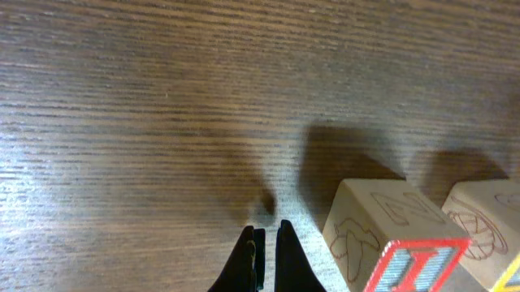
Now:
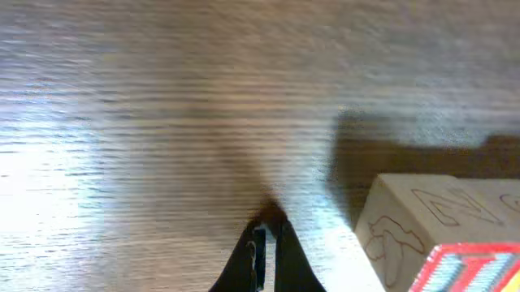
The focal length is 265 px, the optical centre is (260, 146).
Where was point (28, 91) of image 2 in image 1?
[106, 107]
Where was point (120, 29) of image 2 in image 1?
[200, 60]
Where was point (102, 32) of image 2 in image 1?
[184, 61]
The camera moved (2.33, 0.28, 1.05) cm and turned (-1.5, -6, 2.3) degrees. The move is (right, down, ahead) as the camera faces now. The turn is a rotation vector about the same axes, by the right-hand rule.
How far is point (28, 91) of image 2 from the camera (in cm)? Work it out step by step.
In image 1: (106, 107)
Lens distortion: small
With the camera's turn undone = (106, 107) rotated by (1.5, 6, -2.3) degrees = (139, 108)
Shift in x = 139 - 28 = 111 px
Pixels from centre = 139 - 260 = -121 px
Depth = (focal length × move right - pixels from centre × move ahead) / shift = (265 × 2.33 - (-121) × 1.05) / 111 = (617.45 - (-127.05)) / 111 = 744.5 / 111 = 6.7 cm
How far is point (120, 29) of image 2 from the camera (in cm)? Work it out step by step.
In image 1: (200, 60)
Lens distortion: small
With the camera's turn undone = (200, 60) rotated by (1.5, 6, -2.3) degrees = (225, 56)
Shift in x = 225 - 120 = 105 px
Pixels from centre = 225 - 260 = -35 px
Depth = (focal length × move right - pixels from centre × move ahead) / shift = (265 × 2.33 - (-35) × 1.05) / 105 = (617.45 - (-36.75)) / 105 = 654.2 / 105 = 6.2 cm
